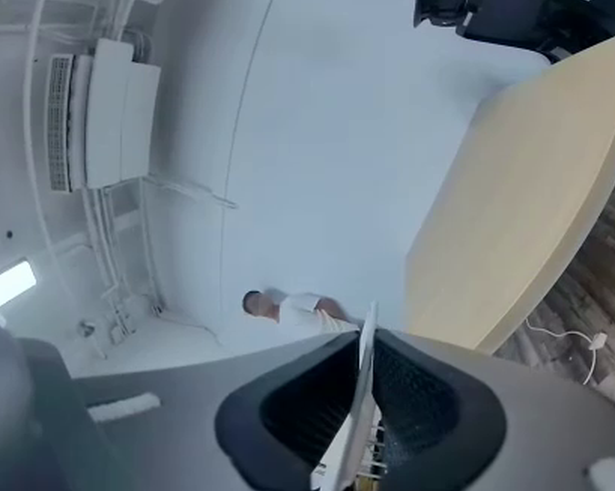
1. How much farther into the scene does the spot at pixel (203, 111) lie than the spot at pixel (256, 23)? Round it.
The range offset of the spot at pixel (203, 111) beyond the spot at pixel (256, 23) is 0.43 metres.
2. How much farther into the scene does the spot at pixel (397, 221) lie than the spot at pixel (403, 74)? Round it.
The range offset of the spot at pixel (397, 221) beyond the spot at pixel (403, 74) is 0.35 metres.
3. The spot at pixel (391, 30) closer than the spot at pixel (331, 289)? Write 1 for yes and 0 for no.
1
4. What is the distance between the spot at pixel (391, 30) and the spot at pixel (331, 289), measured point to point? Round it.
The estimated distance from the spot at pixel (331, 289) to the spot at pixel (391, 30) is 1.73 metres.
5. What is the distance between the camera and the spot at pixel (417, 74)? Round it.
The camera sees the spot at pixel (417, 74) at a depth of 0.90 metres.
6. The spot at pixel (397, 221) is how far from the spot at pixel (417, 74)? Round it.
The straight-line distance between the spot at pixel (417, 74) and the spot at pixel (397, 221) is 0.85 metres.
